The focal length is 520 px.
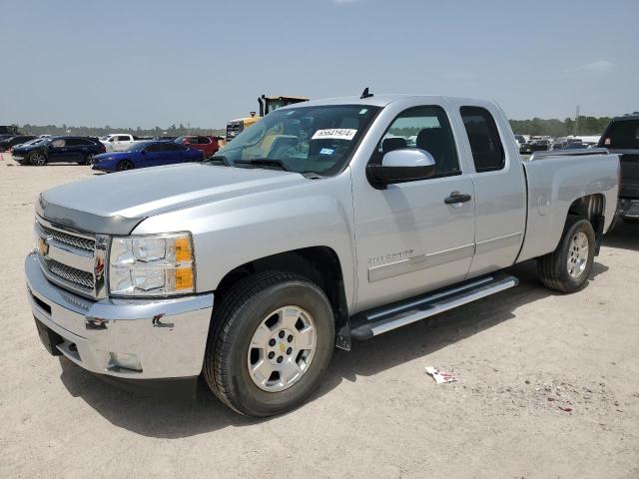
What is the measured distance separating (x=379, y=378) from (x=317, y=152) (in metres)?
1.65

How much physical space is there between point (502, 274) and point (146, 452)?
336 centimetres

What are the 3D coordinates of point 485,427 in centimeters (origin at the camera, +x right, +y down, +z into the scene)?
(98, 111, 305)

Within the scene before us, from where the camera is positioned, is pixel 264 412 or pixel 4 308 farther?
pixel 4 308

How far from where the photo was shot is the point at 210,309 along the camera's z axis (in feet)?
8.93

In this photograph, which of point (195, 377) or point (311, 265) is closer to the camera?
point (195, 377)

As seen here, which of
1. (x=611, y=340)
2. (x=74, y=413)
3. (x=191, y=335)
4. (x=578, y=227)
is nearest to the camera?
(x=191, y=335)

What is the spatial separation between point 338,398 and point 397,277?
0.93 meters

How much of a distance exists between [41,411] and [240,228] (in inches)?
69.0

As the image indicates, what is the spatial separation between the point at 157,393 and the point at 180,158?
21.4m

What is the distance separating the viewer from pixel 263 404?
306 cm

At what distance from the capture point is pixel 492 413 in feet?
10.5

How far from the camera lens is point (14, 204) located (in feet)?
39.8

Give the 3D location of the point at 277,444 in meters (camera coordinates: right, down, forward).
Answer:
(-0.24, 1.15, 2.89)

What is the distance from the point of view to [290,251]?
3244mm

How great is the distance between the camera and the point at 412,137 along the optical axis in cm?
410

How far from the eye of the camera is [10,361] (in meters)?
3.82

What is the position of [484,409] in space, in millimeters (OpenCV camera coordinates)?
(1035, 1066, 3246)

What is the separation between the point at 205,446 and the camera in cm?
287

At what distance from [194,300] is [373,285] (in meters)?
1.33

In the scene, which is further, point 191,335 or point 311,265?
point 311,265

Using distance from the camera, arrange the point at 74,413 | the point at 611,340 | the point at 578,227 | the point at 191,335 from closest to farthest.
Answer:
1. the point at 191,335
2. the point at 74,413
3. the point at 611,340
4. the point at 578,227

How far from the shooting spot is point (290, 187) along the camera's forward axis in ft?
10.2
